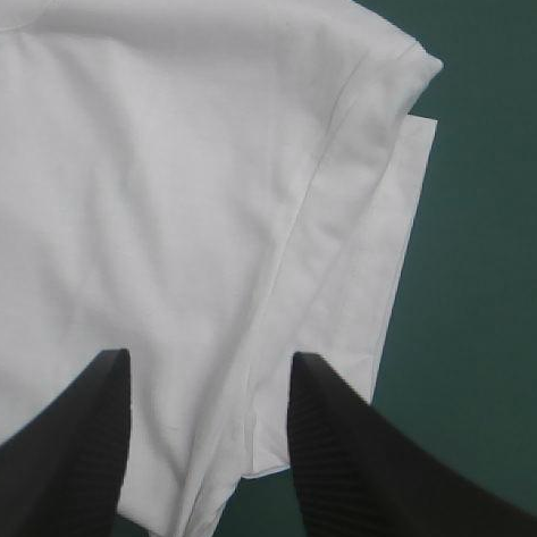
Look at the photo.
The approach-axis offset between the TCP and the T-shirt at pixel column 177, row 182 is 20.5 cm.
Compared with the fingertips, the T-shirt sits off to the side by 1.6 cm to the left.
